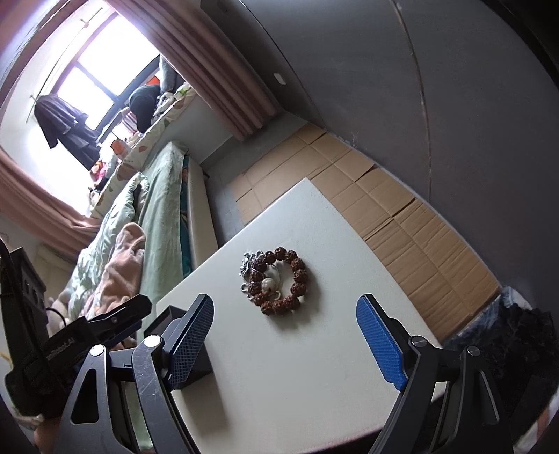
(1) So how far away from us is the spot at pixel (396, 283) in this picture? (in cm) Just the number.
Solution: 20.2
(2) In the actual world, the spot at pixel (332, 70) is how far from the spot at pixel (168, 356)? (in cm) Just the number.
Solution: 83.0
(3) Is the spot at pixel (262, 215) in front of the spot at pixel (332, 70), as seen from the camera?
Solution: Yes
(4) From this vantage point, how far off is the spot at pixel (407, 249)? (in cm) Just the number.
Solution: 61.1
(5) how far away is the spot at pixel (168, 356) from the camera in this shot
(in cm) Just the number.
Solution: 6.8
